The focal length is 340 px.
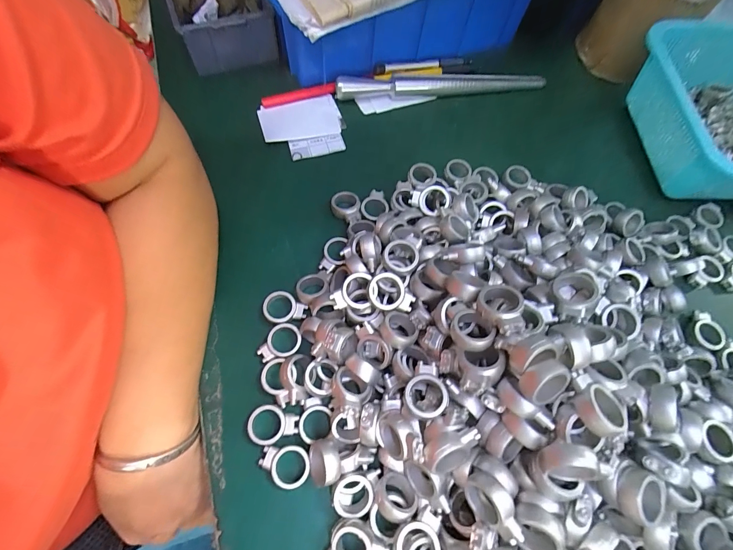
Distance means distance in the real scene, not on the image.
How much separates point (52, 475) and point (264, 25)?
0.399 m

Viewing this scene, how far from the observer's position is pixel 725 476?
217 mm

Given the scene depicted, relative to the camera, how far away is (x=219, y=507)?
221mm

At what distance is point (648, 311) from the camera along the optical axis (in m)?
0.277

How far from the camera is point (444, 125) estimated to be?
381mm

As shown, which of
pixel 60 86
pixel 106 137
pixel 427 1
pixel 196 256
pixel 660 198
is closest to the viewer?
pixel 60 86

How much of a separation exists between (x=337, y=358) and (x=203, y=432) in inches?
4.34

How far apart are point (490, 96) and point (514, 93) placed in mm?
28

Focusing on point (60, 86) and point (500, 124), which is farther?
point (500, 124)

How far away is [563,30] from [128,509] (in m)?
0.634

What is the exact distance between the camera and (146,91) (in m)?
0.195

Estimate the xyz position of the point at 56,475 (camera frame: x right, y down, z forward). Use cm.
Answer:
(-16.4, 10.6, 17.8)

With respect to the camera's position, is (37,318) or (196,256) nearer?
(37,318)

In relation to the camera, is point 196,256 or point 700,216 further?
point 700,216

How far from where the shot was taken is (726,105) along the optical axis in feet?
1.172

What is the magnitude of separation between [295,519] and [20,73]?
277 mm

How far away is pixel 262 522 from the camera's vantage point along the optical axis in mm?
220

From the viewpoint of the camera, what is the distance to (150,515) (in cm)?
22.4

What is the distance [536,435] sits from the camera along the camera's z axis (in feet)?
0.607

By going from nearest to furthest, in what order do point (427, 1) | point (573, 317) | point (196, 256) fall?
point (573, 317), point (196, 256), point (427, 1)

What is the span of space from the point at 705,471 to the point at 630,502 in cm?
9.5

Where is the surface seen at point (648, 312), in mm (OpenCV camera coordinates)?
(233, 31, 277)

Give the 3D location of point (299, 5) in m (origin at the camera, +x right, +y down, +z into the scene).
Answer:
(-0.056, -0.227, 0.283)
